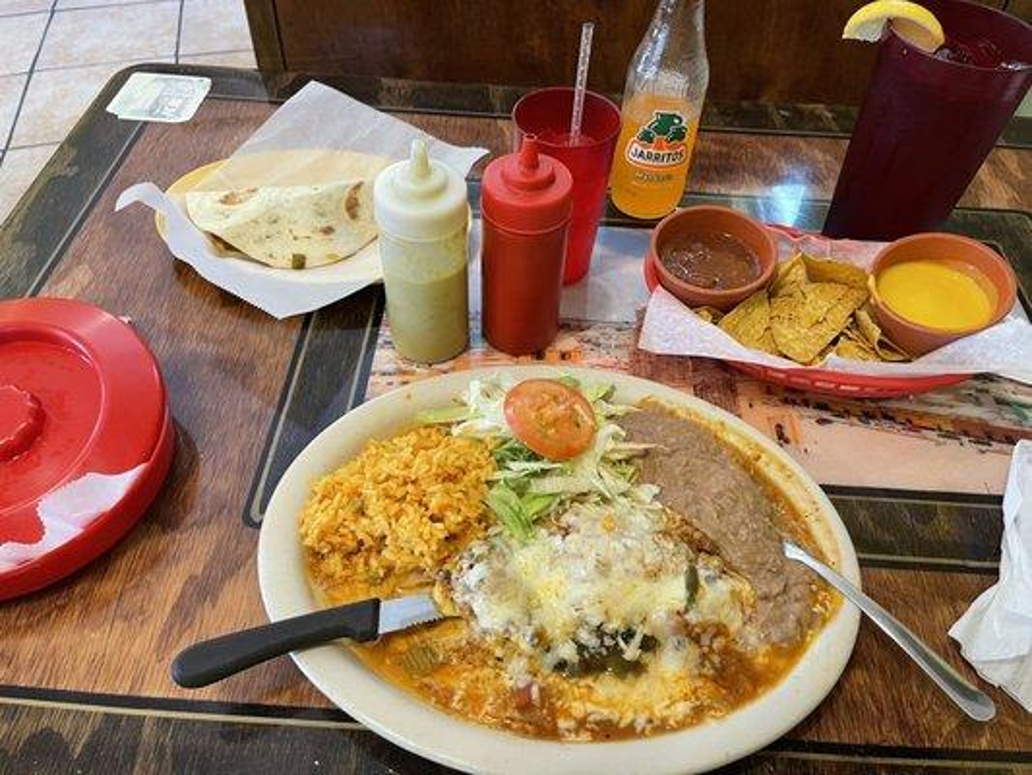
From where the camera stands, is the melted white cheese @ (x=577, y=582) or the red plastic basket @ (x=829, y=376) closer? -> The melted white cheese
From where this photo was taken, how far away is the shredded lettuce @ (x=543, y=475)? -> Approximately 66.0 cm
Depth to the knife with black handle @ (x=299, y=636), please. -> Approximately 58.5 cm
